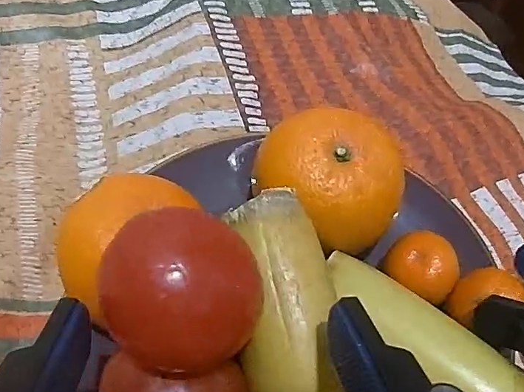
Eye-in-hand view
<question>Quick check: is the tomato at [179, 278] less than 1.9 cm wide?</question>
<answer>no</answer>
<question>Could you work out how the tomato at [179, 278] must move to reach the striped patchwork cloth at [26, 45], in terms of the camera's left/right, up/down and forward/back? No need to be exact.</question>
<answer>left by 12 cm, up by 12 cm, forward by 17 cm</answer>
